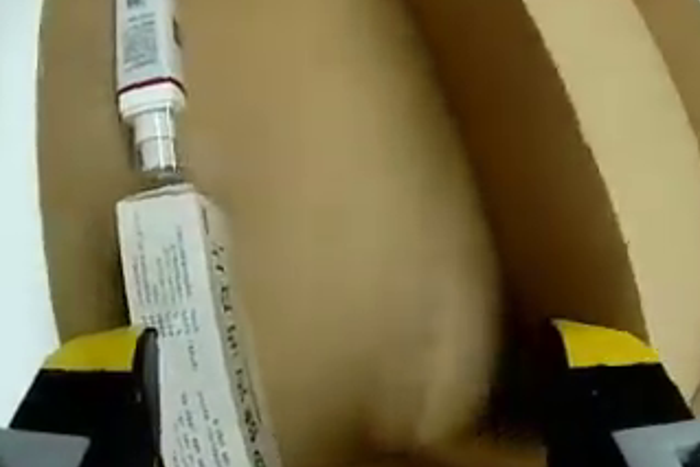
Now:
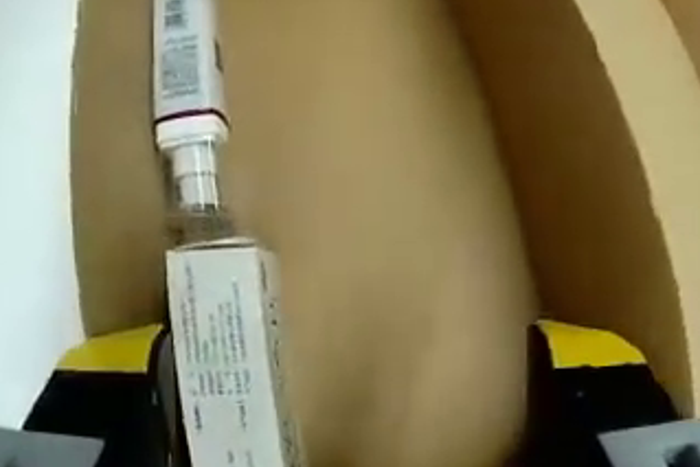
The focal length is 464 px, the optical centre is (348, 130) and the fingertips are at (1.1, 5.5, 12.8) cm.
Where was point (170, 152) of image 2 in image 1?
[131, 120]
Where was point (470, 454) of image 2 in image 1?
[434, 412]
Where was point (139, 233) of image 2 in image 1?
[104, 202]
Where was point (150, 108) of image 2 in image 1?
[113, 83]
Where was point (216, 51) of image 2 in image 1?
[174, 27]
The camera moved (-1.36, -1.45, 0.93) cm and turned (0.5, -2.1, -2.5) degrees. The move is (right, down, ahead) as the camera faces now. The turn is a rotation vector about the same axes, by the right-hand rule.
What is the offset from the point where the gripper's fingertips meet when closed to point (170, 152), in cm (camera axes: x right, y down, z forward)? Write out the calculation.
In image 1: (131, 120)
Lens distortion: noticeable, but triangulation still works here
Without the rotation = (131, 120) rotated by (-0.5, 2.1, 2.5) degrees = (152, 115)
Disparity in y = 115 - 152 = -37 px
Pixels from centre = 115 - 130 = -15 px
Depth = (focal length * move down - pixels from centre * move ahead) / disparity = (464 * (-1.45) - (-15) * 0.93) / (-37) = (-672.8 - (-13.95)) / (-37) = -658.85 / (-37) = 17.8 cm
Right of the camera ≈ -7.2 cm
Down from the camera ≈ 0.9 cm
Offset = (right, down, depth) - fingertips = (-7.2, 0.9, 17.8) - (1.1, 5.5, 12.8) = (-8.3, -4.6, 5.0) cm
Between the fingers? no
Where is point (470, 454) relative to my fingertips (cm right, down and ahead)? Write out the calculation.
In image 1: (434, 412)
Lens distortion: too large to triangulate
Depth by eye ≈ 15.6 cm
Right of the camera ≈ 5.2 cm
Down from the camera ≈ 13.8 cm
Offset = (right, down, depth) - fingertips = (5.2, 13.8, 15.6) - (1.1, 5.5, 12.8) = (4.1, 8.3, 2.8) cm
Between the fingers? no
